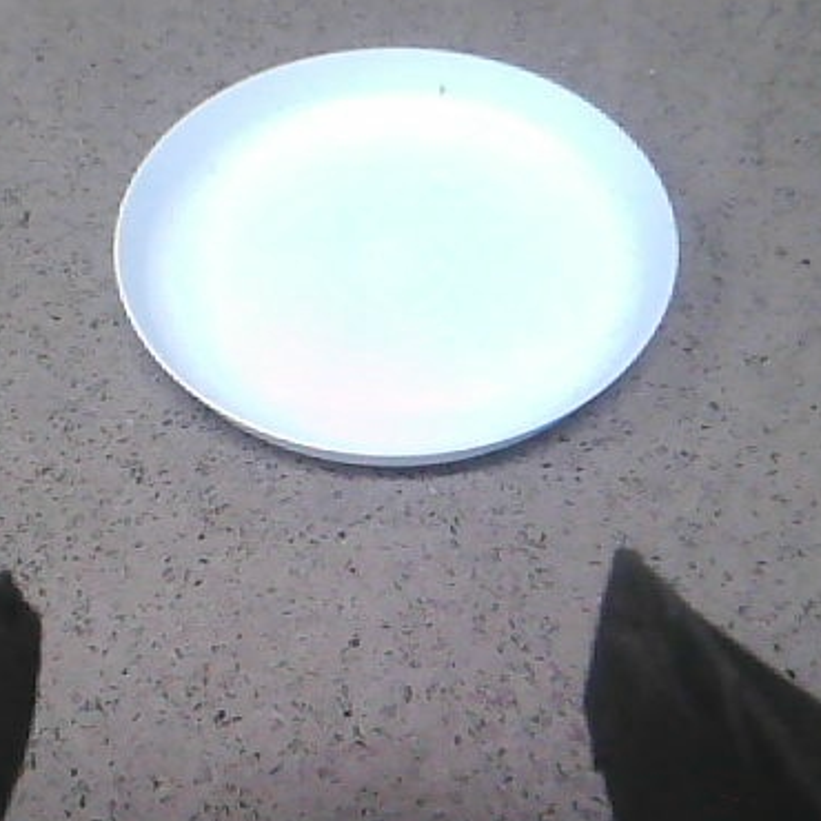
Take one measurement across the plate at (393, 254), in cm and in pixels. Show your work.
True size ≈ 18.1 cm
Edge pixels: (116, 257), (675, 257)
Size in pixels = 675 - 116 = 559 px
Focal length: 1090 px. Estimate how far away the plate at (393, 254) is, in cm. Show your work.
Distance = focal length × true size / size in pixels = 1090 × 18.1 / 559 = 35.3 cm
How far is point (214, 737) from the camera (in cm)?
28.3
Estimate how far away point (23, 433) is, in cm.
34.2
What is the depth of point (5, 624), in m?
0.10
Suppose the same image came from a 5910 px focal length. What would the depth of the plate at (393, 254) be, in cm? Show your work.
Distance = focal length × true size / size in pixels = 5910 × 18.1 / 559 = 191.4 cm
